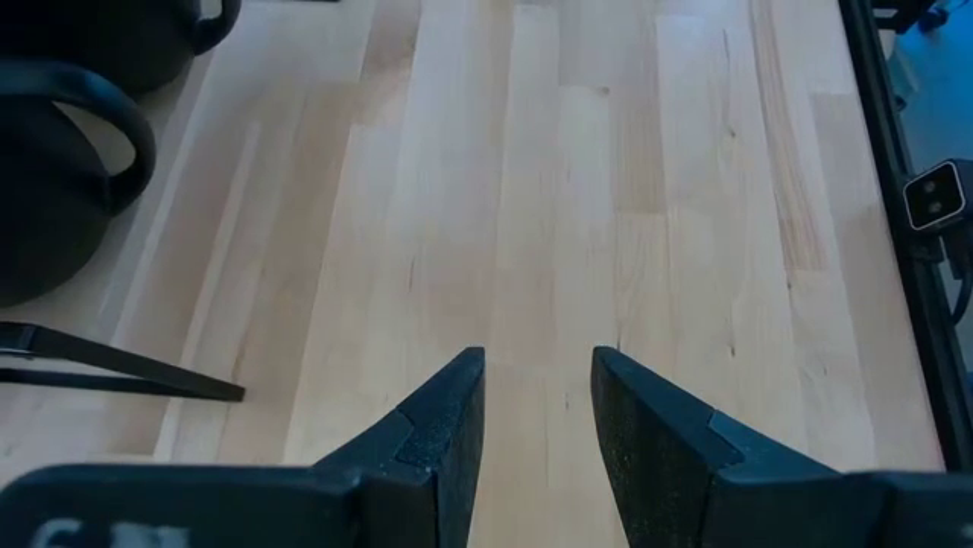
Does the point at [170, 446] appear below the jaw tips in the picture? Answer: Yes.
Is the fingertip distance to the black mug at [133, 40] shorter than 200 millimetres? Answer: No
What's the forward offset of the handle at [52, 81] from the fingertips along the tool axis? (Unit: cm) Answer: Roughly 9.3 centimetres.
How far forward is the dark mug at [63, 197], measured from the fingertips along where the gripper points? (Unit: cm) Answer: 10.8 centimetres in the pointing direction.
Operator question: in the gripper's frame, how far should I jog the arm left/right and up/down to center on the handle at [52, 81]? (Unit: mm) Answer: To center the handle at [52, 81] on the tool axis, the gripper moves 169 millimetres to the left and 62 millimetres up.
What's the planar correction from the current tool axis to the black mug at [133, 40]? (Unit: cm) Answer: It's 18.6 centimetres to the left and 8.4 centimetres up in the gripper's frame.
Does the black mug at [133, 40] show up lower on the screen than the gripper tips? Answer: No.
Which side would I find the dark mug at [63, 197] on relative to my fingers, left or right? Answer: Easy: left.
